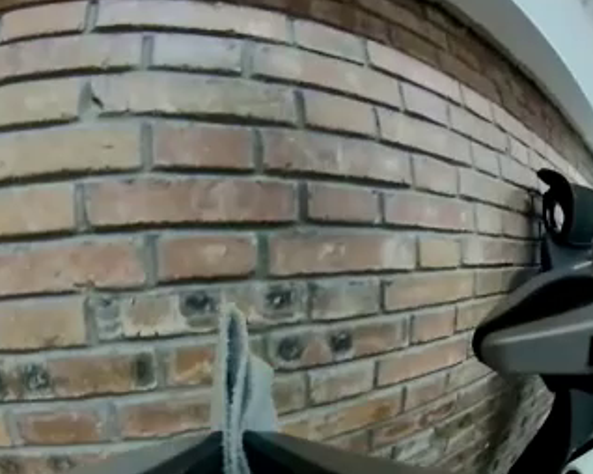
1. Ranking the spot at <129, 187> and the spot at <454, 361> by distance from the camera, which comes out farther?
spot at <454, 361>
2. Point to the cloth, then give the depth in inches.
<234, 415>, 3.4 inches
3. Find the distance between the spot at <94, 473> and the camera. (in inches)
1.8
